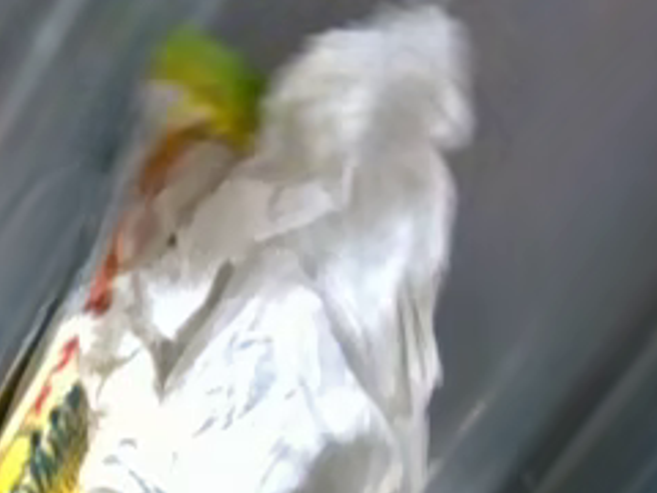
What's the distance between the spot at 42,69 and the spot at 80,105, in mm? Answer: approx. 14 mm
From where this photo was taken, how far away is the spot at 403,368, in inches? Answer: approx. 7.1 in
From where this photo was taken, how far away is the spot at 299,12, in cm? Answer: approx. 18.6 cm
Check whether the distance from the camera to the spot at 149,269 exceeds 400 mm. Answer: no
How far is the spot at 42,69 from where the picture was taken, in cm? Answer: approx. 19.7 cm
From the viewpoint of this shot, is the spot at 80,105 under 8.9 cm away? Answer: no
